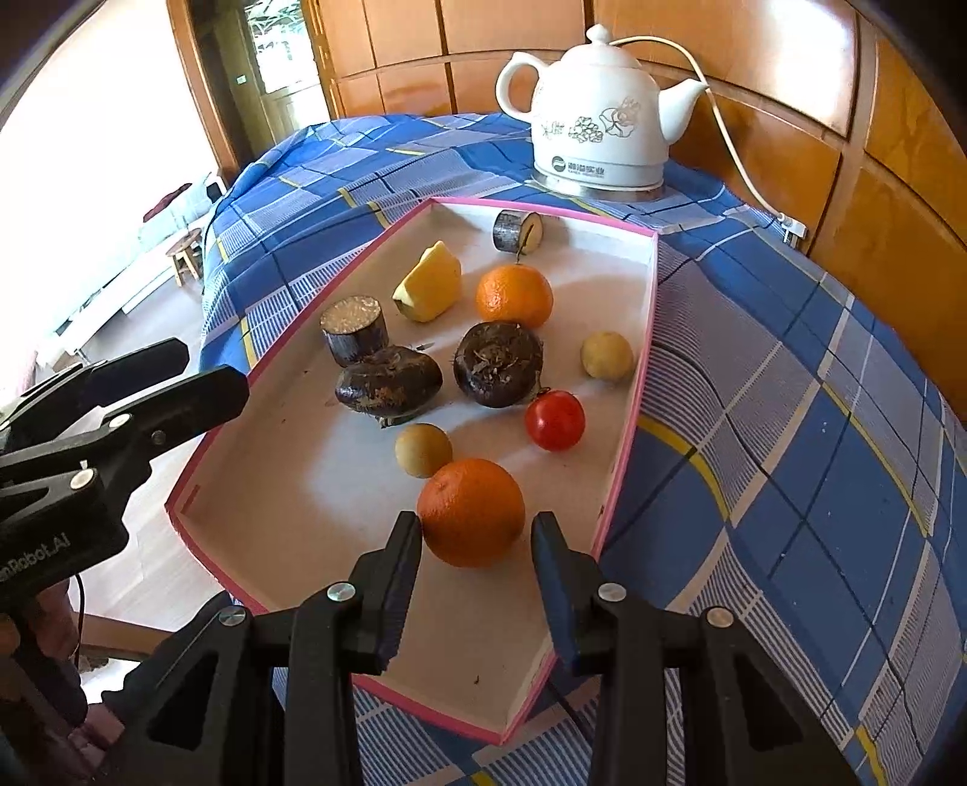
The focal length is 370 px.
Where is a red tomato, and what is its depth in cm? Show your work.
Location: (555, 416)
Edges: (546, 393), (564, 449)
Apparent span = √((564 - 546)² + (449 - 393)²) = 59 px
Physical span ≈ 2.5 cm
Distance = focal length · physical span / apparent span = 370 · 2.5 / 59 = 15.7 cm
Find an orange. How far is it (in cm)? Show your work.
Location: (471, 506)
Edges: (457, 461), (486, 565)
Apparent span = √((486 - 457)² + (565 - 461)²) = 108 px
Physical span ≈ 3.7 cm
Distance = focal length · physical span / apparent span = 370 · 3.7 / 108 = 12.7 cm
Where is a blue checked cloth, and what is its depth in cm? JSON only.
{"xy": [787, 383], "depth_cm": 17.8}
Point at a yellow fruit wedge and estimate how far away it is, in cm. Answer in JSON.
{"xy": [431, 288], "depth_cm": 20.4}
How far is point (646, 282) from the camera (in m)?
0.22
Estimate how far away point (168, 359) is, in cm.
12.9
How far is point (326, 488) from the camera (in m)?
0.17
